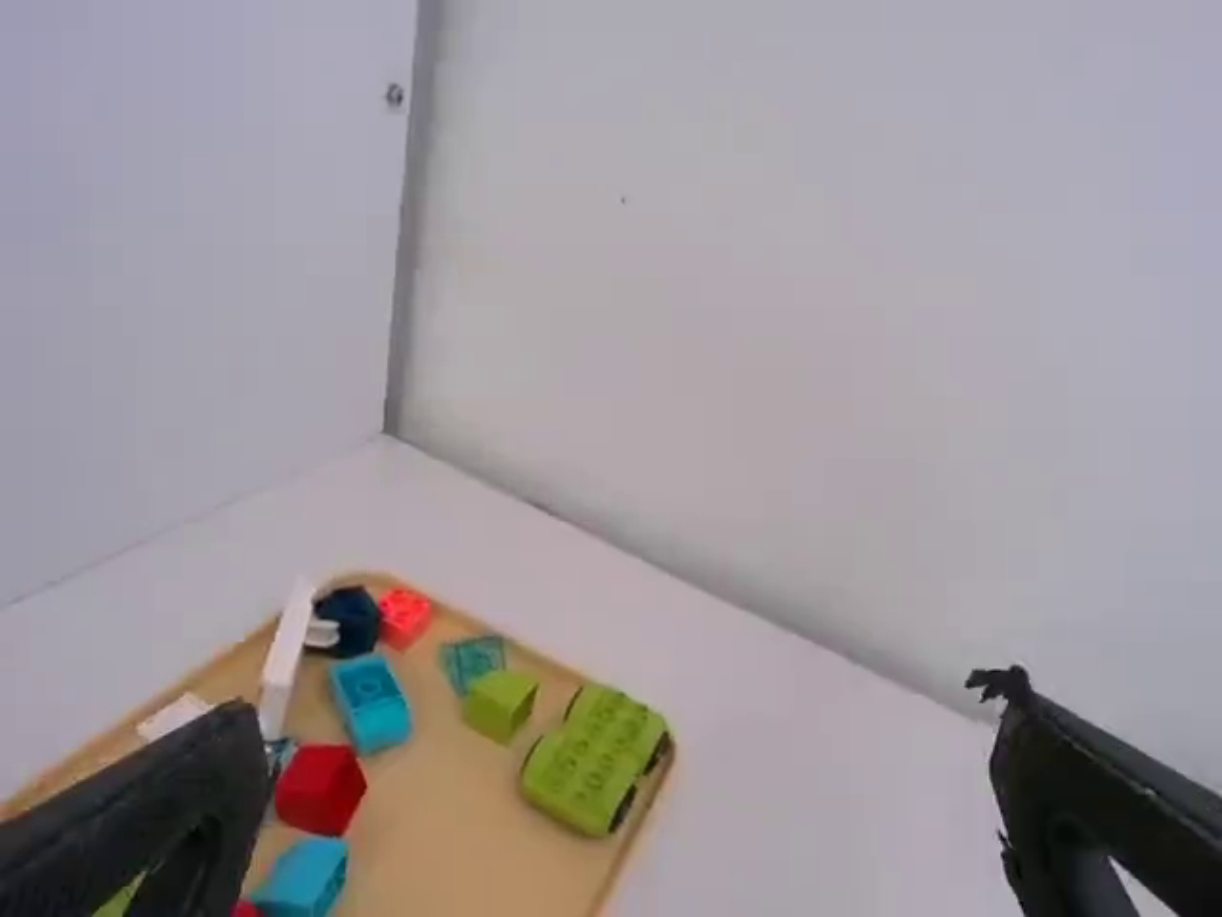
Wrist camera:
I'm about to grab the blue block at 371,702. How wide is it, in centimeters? 3.7 centimeters
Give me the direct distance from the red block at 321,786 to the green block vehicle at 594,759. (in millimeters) 146 millimeters
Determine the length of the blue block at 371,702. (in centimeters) 5.8 centimeters
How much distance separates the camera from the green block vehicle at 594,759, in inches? 16.8 inches
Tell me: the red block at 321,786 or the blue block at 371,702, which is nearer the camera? the red block
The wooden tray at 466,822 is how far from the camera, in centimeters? 40.0 centimeters
